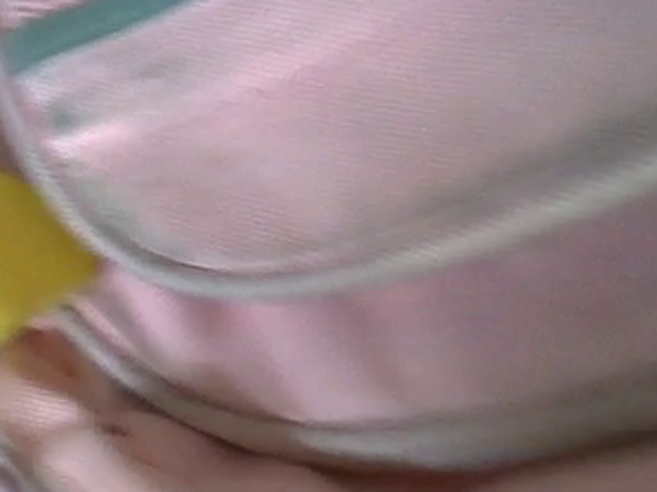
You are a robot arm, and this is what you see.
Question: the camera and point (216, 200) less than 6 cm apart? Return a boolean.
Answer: false

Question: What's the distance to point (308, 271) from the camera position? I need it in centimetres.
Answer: It's 13.5 cm away.

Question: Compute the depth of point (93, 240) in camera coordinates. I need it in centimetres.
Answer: Close to 14.8 cm.

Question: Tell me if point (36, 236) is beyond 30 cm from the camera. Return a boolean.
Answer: false

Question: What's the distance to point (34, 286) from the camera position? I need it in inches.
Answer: That's 5.8 in.

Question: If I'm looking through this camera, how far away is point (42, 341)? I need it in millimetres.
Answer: 158 mm, roughly.

